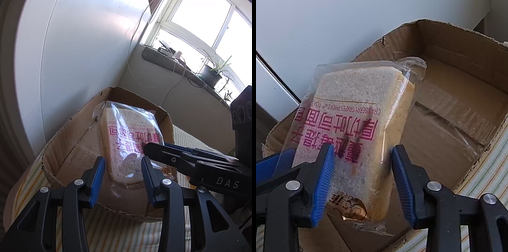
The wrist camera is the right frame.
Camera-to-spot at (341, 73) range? 5.4 inches.
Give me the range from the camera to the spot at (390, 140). 4.5 inches.
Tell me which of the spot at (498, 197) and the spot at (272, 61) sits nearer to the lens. The spot at (498, 197).
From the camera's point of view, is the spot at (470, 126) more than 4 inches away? Yep.
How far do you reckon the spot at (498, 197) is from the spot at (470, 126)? 3.2 inches.
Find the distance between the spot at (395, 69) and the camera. 4.8 inches.
